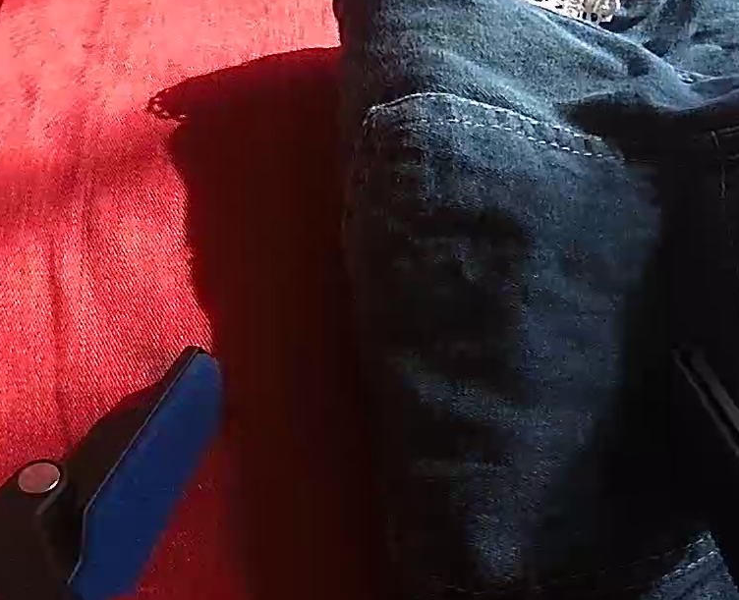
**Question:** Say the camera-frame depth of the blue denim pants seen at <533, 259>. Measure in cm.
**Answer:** about 10.6 centimetres

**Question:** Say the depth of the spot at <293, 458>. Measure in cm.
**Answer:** about 12.1 centimetres

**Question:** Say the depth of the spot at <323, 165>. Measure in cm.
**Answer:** about 15.3 centimetres

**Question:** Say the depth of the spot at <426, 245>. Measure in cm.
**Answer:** about 10.7 centimetres

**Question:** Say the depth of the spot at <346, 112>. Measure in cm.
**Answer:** about 12.6 centimetres

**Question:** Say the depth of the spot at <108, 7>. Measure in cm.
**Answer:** about 17.3 centimetres

